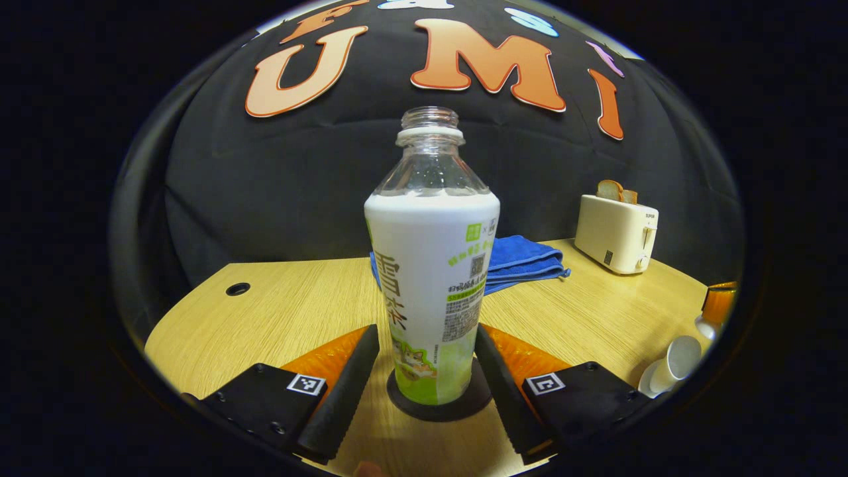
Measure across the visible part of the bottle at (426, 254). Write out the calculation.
True size ≈ 4.8 cm
Edge pixels: (372, 245), (487, 265)
Size in pixels = √((487 - 372)² + (265 - 245)²) = 117 px
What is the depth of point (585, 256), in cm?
37.9
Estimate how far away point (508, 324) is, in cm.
21.6
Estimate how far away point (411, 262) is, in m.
0.076
